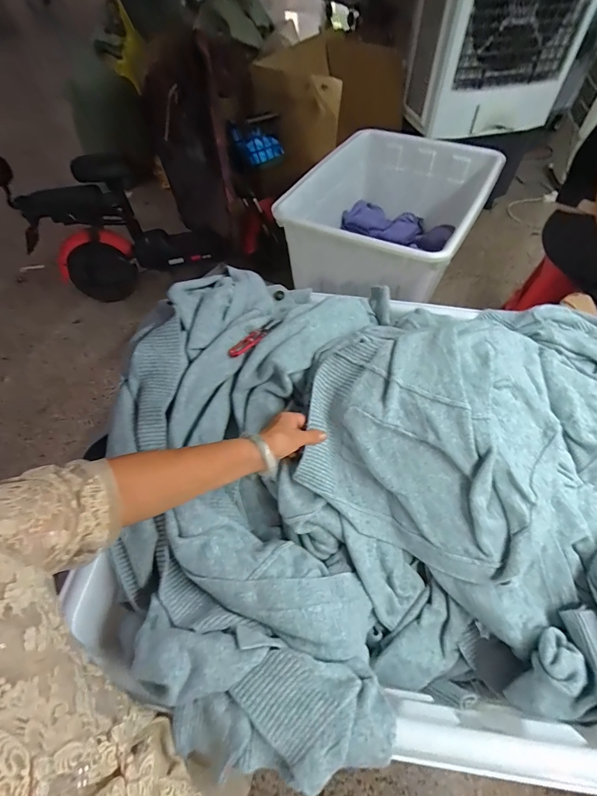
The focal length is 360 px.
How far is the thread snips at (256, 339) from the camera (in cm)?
64.9
